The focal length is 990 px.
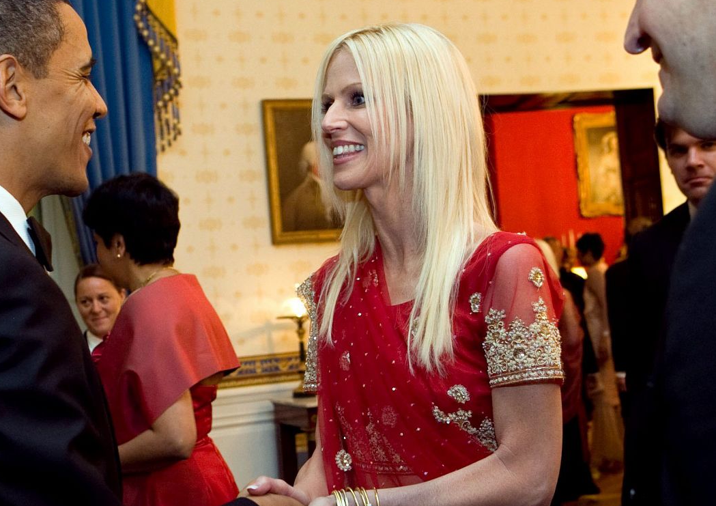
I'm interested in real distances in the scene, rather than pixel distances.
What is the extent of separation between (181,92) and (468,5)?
2430 mm

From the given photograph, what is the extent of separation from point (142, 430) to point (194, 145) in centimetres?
405

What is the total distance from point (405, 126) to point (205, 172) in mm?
4889

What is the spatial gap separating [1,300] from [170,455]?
1.74m

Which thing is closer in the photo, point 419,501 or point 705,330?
point 705,330

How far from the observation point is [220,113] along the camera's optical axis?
6964 mm

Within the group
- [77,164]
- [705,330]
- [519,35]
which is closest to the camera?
[705,330]

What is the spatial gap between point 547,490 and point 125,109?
516 cm

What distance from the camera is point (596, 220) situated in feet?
27.0

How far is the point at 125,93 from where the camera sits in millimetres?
6545

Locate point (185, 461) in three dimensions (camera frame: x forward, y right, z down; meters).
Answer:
(3.18, -0.56, 0.68)

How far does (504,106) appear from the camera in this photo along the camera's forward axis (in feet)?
25.8

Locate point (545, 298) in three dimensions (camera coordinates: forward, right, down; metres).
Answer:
(2.03, 0.38, 0.09)

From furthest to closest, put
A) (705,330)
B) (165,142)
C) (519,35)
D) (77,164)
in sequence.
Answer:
(519,35), (165,142), (77,164), (705,330)

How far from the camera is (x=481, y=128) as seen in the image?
2.26 meters

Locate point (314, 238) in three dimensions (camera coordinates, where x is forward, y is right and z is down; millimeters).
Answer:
(7166, -312, -104)

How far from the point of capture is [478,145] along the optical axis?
222cm

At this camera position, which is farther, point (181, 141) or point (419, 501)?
point (181, 141)

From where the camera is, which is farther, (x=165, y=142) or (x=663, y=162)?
(x=663, y=162)

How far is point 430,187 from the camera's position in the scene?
2.16 m

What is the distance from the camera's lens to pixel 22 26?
5.56 feet

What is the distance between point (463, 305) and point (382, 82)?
0.52 meters

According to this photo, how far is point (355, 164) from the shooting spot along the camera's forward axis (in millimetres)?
2228
